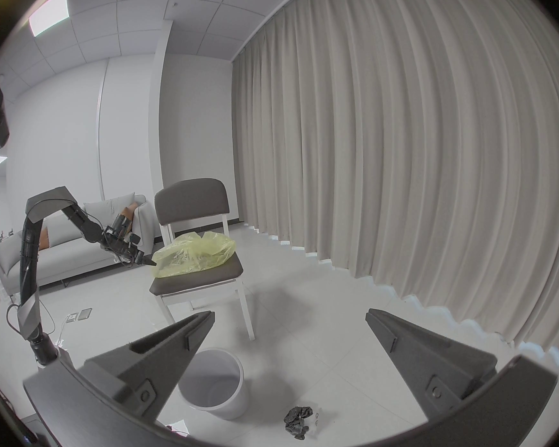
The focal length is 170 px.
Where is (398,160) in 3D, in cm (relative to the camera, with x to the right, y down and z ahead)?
(68.3, -37.5, 80.3)

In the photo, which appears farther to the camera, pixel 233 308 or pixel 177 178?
pixel 177 178

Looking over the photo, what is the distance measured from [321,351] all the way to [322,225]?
971mm

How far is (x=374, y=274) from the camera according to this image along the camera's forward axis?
110.3 cm

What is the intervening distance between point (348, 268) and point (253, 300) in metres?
0.81

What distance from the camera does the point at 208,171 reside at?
246.5 centimetres

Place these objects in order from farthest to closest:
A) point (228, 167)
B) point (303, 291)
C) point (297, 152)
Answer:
1. point (228, 167)
2. point (297, 152)
3. point (303, 291)

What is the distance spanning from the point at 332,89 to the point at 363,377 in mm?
1800

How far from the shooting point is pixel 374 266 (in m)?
1.12

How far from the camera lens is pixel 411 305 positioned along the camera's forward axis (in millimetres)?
826

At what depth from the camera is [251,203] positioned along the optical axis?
242.1 centimetres

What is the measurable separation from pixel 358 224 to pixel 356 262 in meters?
0.30

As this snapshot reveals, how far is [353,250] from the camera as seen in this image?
1.20m

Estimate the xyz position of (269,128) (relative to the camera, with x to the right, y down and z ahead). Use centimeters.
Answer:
(-12.3, -108.3, 177.1)

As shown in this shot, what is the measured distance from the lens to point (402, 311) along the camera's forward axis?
0.80 m

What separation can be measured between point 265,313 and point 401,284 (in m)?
0.91

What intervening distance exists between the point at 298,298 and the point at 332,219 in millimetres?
704

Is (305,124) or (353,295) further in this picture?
(305,124)

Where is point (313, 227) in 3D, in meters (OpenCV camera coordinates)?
(0.319, 0.033, 1.567)

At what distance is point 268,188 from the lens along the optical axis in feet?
6.43

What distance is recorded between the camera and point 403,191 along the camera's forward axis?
0.84 m

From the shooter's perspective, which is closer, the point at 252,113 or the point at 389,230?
the point at 389,230

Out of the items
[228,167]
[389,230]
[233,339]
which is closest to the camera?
[233,339]
